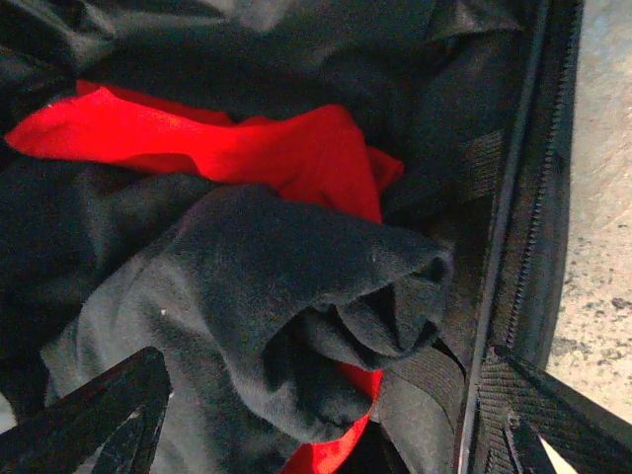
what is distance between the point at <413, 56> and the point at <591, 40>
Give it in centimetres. Straight line: 8.7 centimetres.
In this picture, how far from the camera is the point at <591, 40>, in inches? 7.2 inches.
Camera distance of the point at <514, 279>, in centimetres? Roughly 11.5 centimetres.
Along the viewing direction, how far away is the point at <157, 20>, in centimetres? Approximately 25.8 centimetres.
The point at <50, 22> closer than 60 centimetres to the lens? Yes
